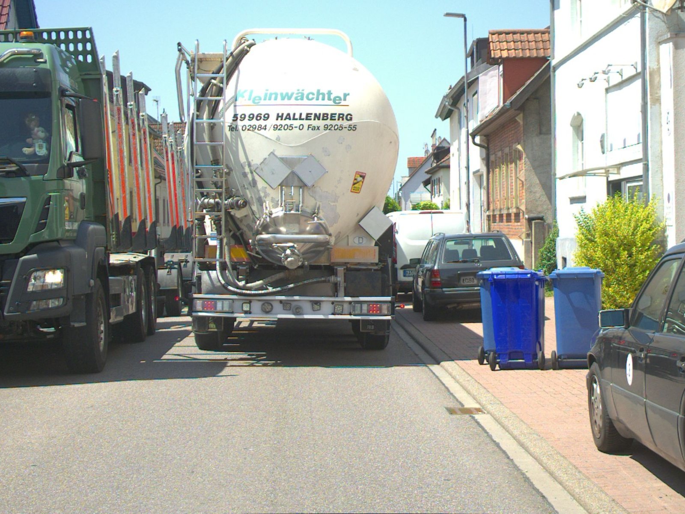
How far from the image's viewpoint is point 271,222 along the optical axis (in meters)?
16.3

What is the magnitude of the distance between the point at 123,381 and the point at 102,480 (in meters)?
5.89

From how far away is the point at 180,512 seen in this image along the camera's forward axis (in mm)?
7925

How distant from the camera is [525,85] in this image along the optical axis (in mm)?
41021

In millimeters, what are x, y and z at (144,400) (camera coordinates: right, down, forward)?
(-1766, 1274, 13097)

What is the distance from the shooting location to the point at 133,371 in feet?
52.4

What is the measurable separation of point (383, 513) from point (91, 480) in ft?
6.70

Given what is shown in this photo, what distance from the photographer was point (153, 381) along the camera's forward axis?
48.8 ft

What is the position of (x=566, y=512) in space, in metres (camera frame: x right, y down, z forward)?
(1.22, 1.38, 8.00)

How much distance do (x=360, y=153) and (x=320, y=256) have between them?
48.5 inches

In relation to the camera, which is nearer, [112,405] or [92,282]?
[112,405]

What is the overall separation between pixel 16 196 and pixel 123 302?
8.11 feet

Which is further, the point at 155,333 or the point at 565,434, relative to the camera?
the point at 155,333

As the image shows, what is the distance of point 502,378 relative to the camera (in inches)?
580

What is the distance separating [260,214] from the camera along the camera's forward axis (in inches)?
645

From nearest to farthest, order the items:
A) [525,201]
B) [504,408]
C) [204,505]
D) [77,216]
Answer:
1. [204,505]
2. [504,408]
3. [77,216]
4. [525,201]

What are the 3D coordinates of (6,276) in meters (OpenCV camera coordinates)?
(-3.47, 0.20, 15.20)

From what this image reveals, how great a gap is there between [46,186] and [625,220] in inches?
386

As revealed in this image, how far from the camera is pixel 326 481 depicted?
889 cm

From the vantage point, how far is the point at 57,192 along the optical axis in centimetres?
1516

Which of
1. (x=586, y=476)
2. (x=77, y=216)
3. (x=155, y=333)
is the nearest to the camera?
(x=586, y=476)

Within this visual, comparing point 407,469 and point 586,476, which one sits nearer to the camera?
point 586,476

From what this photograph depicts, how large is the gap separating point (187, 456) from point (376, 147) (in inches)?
283
